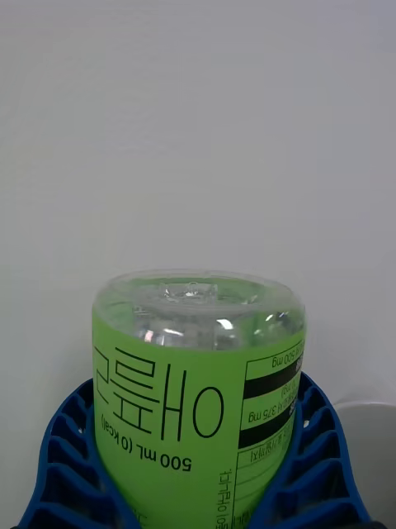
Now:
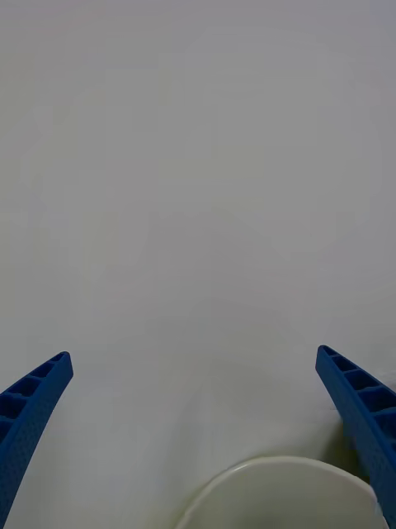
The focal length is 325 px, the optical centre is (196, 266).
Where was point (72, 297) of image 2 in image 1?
out of view
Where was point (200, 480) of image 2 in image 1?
out of view
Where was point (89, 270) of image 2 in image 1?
out of view
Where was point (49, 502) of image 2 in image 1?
out of view
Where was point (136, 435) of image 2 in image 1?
out of view
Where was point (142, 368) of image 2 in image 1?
out of view
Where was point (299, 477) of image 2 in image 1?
out of view
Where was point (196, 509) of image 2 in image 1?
out of view
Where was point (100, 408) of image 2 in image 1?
out of view
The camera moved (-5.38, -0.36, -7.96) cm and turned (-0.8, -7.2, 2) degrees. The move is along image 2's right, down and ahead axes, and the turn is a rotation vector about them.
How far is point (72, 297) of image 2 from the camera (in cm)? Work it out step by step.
Match in image 1: out of view, so can't triangulate
Depth ≈ 23.3 cm
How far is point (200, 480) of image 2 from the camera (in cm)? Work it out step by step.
Match in image 1: out of view, so can't triangulate
Depth ≈ 30.1 cm
